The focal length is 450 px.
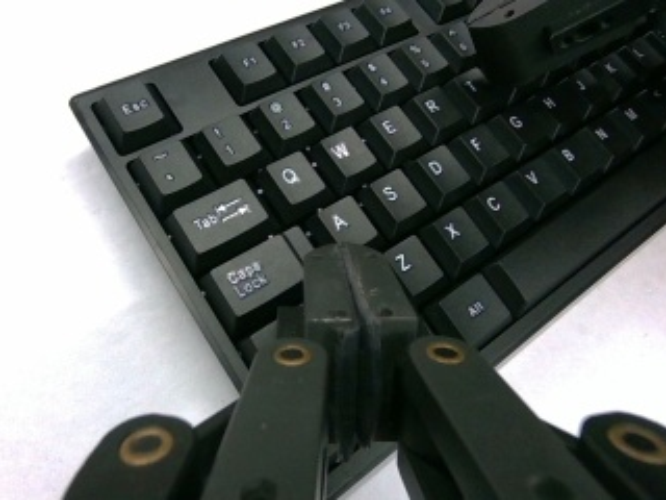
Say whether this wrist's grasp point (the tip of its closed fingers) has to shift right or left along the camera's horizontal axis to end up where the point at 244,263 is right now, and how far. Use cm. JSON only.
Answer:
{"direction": "left", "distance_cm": 2.5}

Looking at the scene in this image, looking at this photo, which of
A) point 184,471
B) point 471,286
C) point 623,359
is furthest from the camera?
point 623,359

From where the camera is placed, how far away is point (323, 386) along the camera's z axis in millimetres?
62

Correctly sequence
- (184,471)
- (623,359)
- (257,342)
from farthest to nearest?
(623,359) > (257,342) > (184,471)

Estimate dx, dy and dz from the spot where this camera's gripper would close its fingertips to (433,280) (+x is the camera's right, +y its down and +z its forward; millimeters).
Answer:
(25, 1, 13)

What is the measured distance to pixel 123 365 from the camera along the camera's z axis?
0.116 metres

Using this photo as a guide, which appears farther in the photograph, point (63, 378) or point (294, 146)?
point (294, 146)

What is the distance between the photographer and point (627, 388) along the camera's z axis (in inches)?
5.91

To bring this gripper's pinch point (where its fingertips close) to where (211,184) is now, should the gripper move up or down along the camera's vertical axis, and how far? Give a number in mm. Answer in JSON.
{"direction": "up", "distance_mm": 26}

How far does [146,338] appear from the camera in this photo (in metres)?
0.120

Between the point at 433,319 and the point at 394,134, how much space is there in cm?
5.8

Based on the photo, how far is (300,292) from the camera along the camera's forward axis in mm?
119

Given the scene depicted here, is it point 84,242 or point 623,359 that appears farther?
point 623,359

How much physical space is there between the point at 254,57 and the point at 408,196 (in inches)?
2.54

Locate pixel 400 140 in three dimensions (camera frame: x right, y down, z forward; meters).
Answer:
(0.021, -0.034, 0.141)

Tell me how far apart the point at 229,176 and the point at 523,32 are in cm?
9.6

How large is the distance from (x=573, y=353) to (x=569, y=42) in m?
0.096

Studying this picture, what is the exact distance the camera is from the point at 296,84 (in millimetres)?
143

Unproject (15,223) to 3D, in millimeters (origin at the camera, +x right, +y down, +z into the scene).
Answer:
(-92, -8, 124)

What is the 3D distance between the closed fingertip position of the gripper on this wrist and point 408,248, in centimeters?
2.5

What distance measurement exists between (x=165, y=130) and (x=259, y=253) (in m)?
0.046

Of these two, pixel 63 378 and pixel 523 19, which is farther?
pixel 523 19

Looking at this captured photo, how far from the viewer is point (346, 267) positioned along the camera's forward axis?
0.299ft

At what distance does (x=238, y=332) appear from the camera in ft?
0.366

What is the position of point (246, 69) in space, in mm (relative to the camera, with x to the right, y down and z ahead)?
(-27, -55, 137)

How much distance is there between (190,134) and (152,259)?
0.038 metres

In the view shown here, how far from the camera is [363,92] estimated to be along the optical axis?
149 mm
